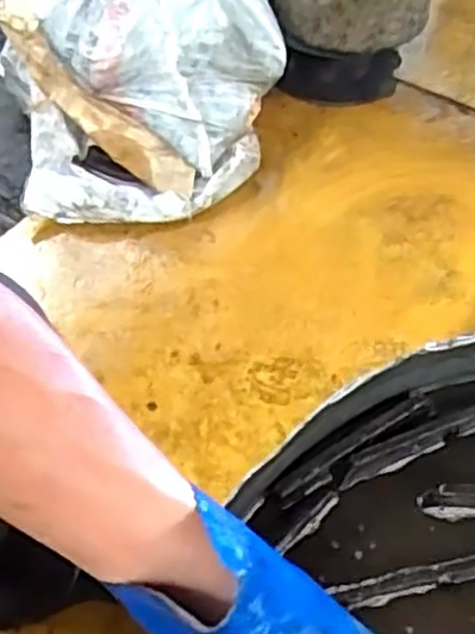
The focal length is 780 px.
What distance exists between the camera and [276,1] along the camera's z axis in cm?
136.3

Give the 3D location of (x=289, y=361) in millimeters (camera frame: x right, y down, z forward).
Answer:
(73, 62, 1068)

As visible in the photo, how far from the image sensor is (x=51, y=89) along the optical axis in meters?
1.22

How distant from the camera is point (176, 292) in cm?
116.6

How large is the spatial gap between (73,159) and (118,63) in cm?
16.0

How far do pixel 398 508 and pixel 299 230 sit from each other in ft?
2.48

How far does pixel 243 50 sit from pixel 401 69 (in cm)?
37.7

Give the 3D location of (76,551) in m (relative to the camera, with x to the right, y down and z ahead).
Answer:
(-0.080, 0.117, 0.390)

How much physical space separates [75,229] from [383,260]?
475 millimetres

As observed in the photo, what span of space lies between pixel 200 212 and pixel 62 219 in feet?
0.70

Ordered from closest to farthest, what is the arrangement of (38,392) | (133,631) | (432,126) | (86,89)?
(38,392)
(133,631)
(86,89)
(432,126)

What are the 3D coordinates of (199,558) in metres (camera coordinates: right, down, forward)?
(-0.019, 0.120, 0.385)

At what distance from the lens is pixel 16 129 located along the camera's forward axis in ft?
4.42

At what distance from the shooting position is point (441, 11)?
161.9cm

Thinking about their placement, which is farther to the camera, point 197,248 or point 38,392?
point 197,248

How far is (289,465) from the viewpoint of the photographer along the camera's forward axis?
528 mm

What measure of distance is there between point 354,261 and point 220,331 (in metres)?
0.25

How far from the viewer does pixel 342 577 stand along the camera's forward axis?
499 millimetres

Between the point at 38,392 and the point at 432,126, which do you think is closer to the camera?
the point at 38,392

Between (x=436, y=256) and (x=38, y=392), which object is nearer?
(x=38, y=392)

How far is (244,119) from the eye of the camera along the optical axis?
1290 millimetres

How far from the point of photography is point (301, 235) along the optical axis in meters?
1.23

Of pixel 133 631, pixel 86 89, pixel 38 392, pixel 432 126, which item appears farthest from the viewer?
pixel 432 126
